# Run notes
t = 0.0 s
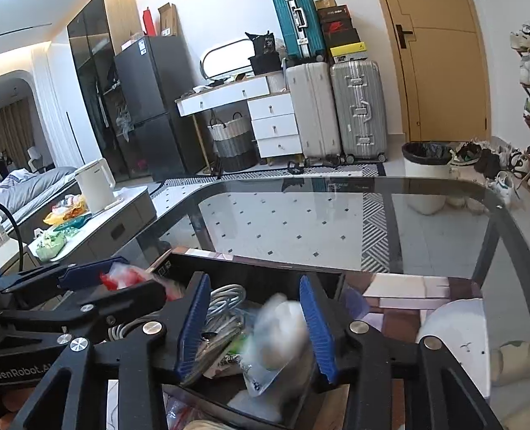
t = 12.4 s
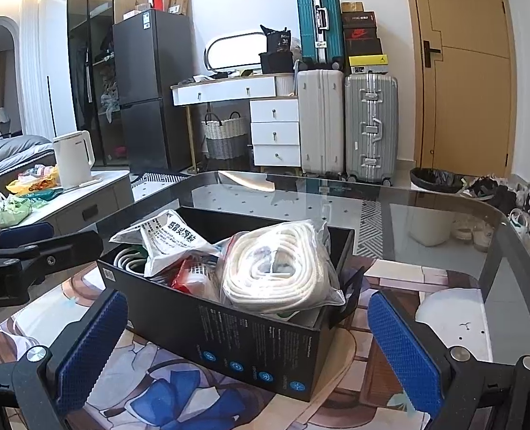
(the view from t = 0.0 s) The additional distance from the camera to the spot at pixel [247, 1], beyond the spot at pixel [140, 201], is 2 ft.
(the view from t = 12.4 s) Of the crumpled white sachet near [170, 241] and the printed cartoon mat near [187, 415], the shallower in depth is the printed cartoon mat.
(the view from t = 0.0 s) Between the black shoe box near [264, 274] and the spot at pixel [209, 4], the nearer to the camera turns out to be the black shoe box near [264, 274].
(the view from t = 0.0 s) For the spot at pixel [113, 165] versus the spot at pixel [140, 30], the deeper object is the spot at pixel [113, 165].
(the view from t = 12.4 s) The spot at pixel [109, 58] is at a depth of 7 ft.
